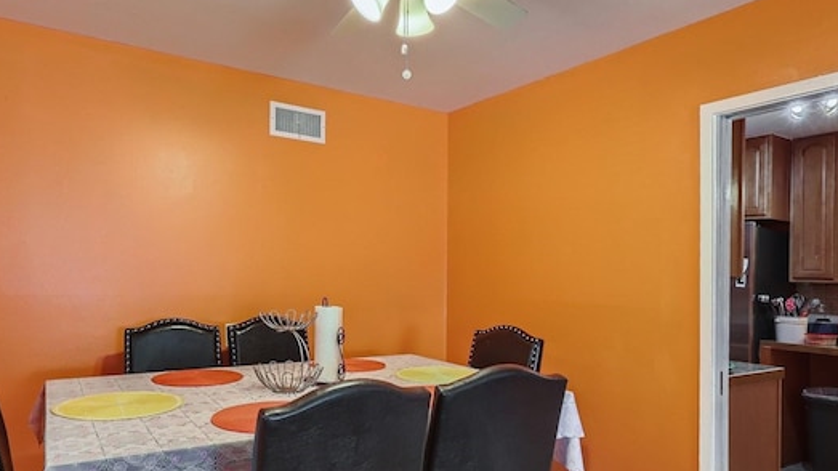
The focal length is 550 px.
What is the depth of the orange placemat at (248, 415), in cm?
164.7
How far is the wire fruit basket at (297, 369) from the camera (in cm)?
207.8
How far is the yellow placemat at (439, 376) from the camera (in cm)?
231.8
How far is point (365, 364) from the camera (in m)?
2.525
